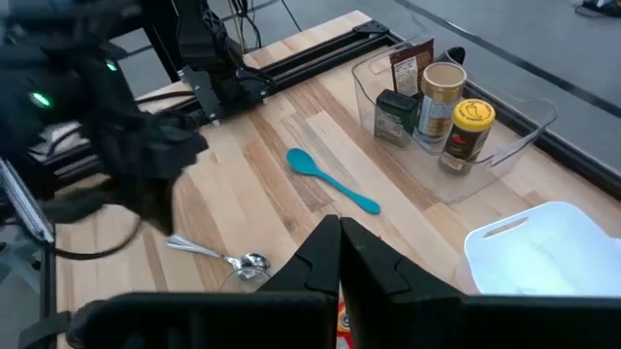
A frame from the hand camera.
1. Grasp planning: width of the yellow-lidded jar near <473, 112>?
1.9 inches
2. Quick question, how long is the yellow-lidded jar near <473, 112>?
4.5 inches
3. How far away does the yellow-lidded jar near <473, 112> sit from the point where this was shot?
15.6 inches
4. How far is the blue spoon from where the picture was taken?
20.5 inches
